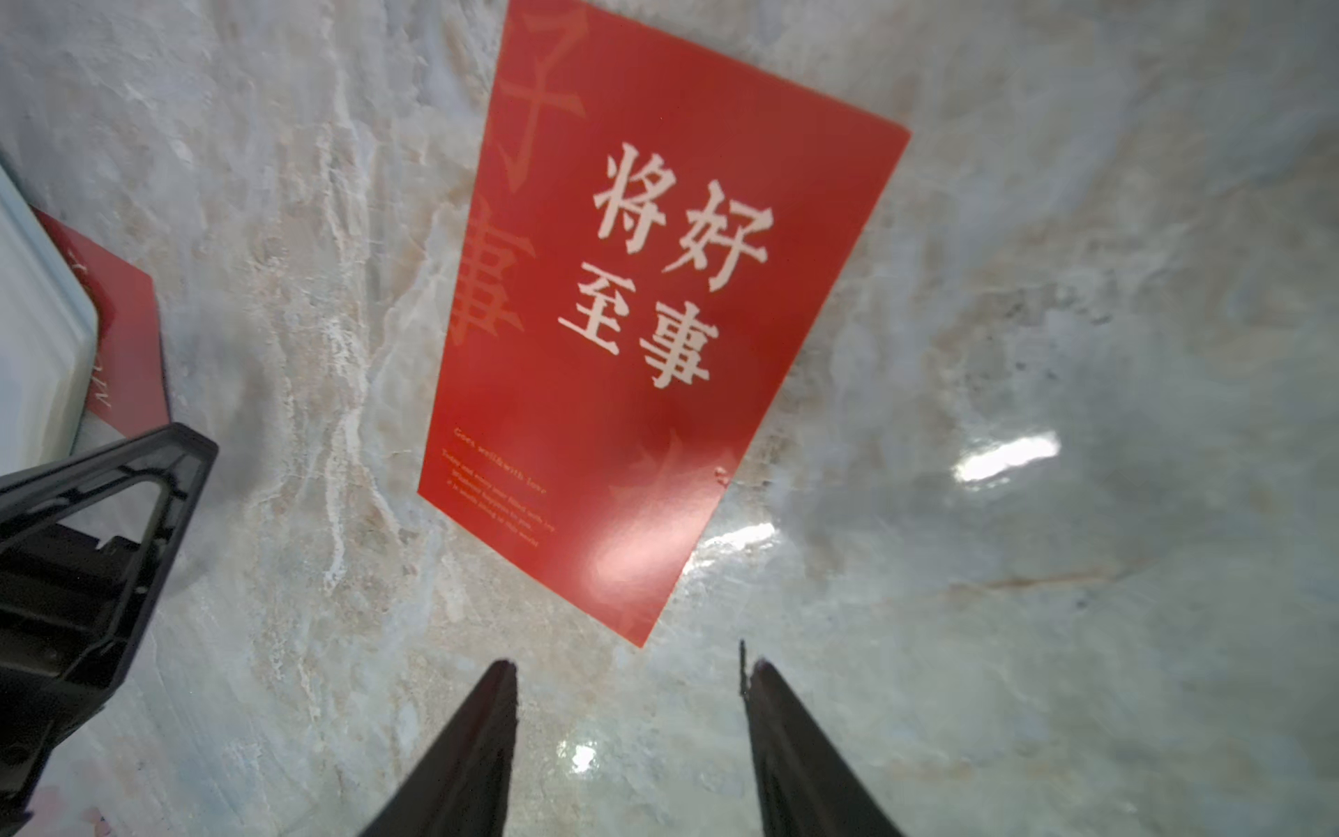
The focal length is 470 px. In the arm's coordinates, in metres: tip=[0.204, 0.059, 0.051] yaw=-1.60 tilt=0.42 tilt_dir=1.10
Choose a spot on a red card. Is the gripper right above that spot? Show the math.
Red card: at (681, 184)
Spot straight below the gripper: (704, 558)
Offset right in the image ≈ -0.009 m
Offset up in the image ≈ 0.094 m
Image right, in the arm's axes = (cos(yaw), sin(yaw)) = (cos(-1.60), sin(-1.60)) = (-0.029, -1.000)
Image up, in the arm's axes = (-sin(yaw), cos(yaw)) = (1.000, -0.029)
Move = offset right * image right + offset up * image up = -0.009 * (-0.029, -1.000) + 0.094 * (1.000, -0.029) = (0.094, 0.006) m
Goal = tip + move = (0.204, 0.059) + (0.094, 0.006) = (0.298, 0.065) m
Distance to move = sqrt(0.094^2 + 0.006^2) = 0.094 m
Lined up (within 0.02 m)? 0.094 >= 0.02, so no
